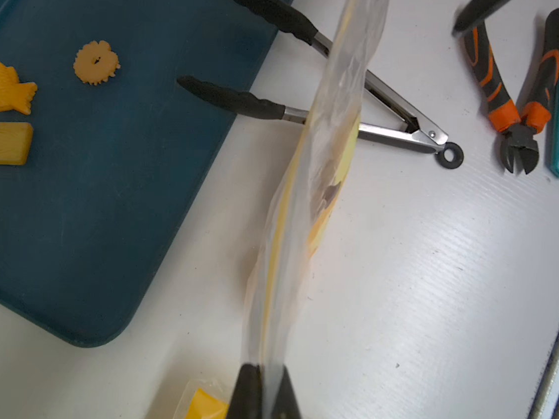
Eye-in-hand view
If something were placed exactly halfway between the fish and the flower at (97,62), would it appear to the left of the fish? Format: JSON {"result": "no"}
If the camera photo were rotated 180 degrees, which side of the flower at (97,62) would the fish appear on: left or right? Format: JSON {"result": "right"}
